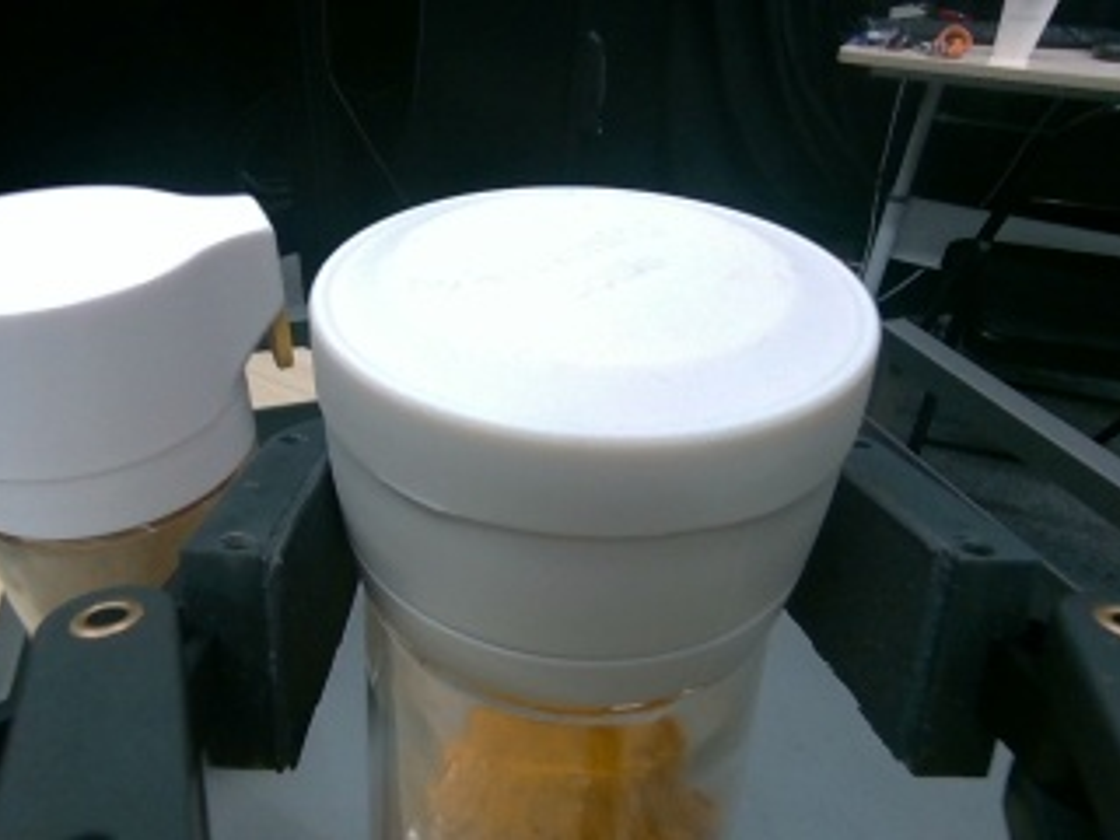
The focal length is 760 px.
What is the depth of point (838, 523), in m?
0.084
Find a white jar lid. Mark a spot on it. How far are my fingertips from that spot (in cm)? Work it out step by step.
Where the fingertips would meet: pixel (556, 464), depth ≈ 11.2 cm
White jar lid: pixel (596, 348), depth ≈ 6.6 cm
Ahead = object depth − fingertip depth = 6.6 − 11.2 = -4.6 cm
Right of the fingertips ≈ 0.0 cm
Down from the fingertips ≈ -1.3 cm
Straight-line distance = √(ahead² + right² + down²) = √((-4.6)² + 0.0² + (-1.3)²) = 4.8 cm
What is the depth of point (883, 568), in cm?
7.7
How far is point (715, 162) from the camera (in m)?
2.597
